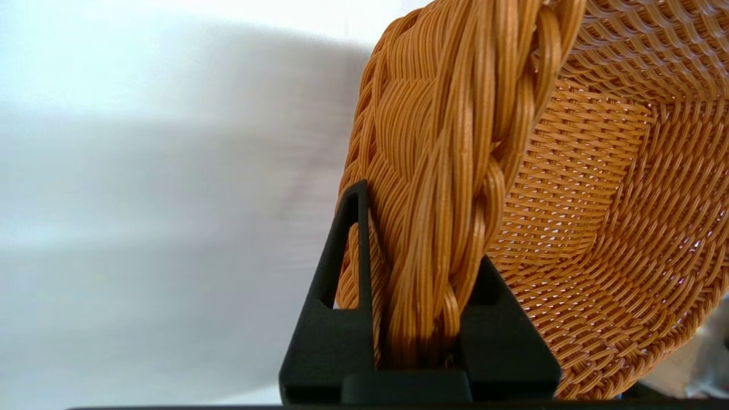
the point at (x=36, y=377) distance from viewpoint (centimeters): 15.2
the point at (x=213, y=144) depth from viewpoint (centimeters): 16.6
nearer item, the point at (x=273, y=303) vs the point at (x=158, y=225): point at (x=158, y=225)
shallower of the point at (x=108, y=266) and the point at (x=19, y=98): point at (x=19, y=98)
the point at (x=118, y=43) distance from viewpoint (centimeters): 13.8
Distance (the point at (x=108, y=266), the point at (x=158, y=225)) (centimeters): 2.6
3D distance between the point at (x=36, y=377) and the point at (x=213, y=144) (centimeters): 12.1
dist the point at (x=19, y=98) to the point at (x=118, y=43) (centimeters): 3.8
